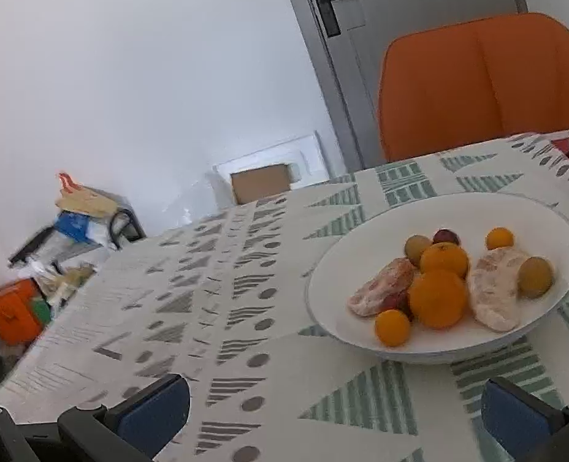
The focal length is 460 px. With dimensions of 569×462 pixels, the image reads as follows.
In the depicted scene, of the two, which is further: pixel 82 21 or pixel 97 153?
pixel 97 153

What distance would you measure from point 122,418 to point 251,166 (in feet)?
6.012

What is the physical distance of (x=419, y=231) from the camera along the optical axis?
394mm

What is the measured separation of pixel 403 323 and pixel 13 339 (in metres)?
2.758

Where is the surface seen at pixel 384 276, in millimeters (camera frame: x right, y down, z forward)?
(76, 34, 342)

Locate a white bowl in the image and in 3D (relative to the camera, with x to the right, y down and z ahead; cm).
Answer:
[559,227], at (20.3, -0.6, 29.7)

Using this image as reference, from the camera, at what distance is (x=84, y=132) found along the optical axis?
1938 mm

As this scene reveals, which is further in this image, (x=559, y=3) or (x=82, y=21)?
(x=82, y=21)

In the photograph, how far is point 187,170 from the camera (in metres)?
1.968

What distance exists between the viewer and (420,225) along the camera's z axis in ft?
1.298

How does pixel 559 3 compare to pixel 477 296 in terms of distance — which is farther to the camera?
pixel 559 3

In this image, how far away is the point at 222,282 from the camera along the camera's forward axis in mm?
476

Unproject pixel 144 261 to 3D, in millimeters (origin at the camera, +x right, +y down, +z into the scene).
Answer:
(-204, 41, 644)

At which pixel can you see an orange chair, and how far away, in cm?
(498, 79), 78.4 cm

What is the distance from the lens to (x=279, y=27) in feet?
5.445

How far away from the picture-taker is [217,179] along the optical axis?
74.29 inches

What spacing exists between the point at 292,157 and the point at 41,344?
1.444 m

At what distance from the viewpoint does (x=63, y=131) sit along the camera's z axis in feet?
6.386

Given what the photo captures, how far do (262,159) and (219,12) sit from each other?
0.638 m
